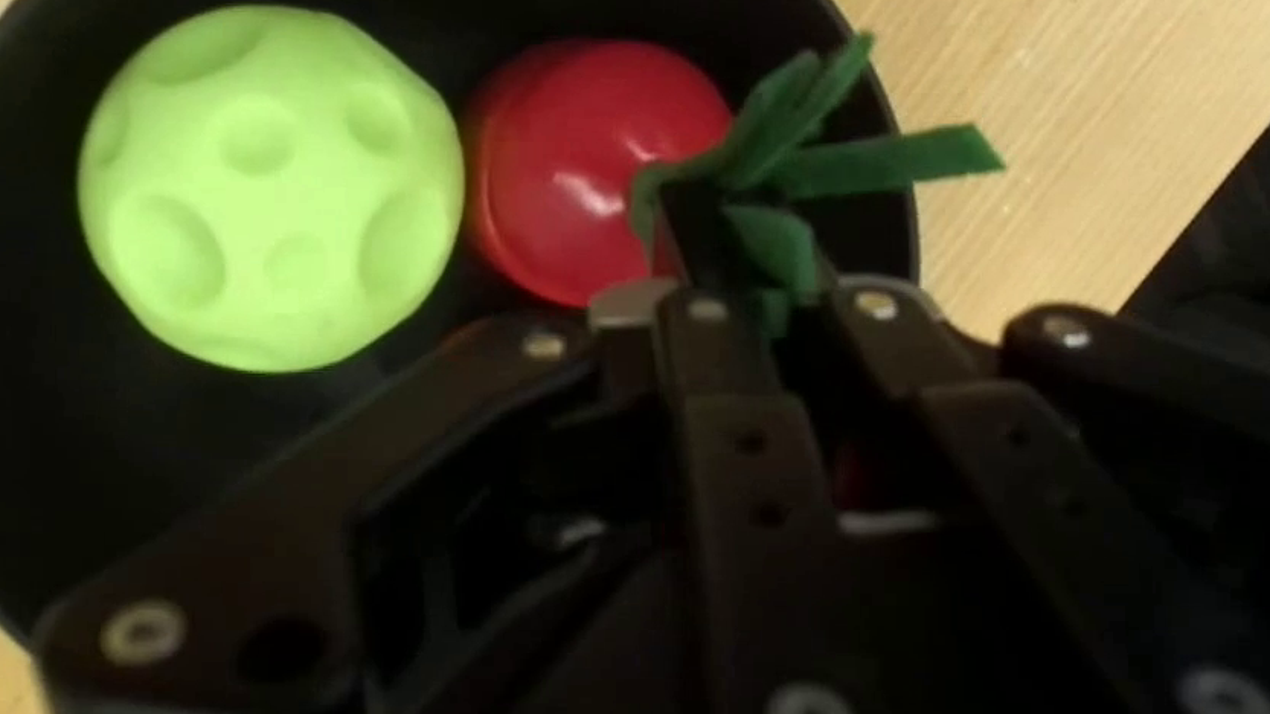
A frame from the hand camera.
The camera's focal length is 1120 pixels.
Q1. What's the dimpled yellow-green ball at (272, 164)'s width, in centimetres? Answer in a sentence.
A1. Width-wise, the dimpled yellow-green ball at (272, 164) comes in at 6 cm.

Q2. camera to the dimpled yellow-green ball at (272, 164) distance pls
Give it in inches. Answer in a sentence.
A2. The camera is separated from the dimpled yellow-green ball at (272, 164) by 7 in.

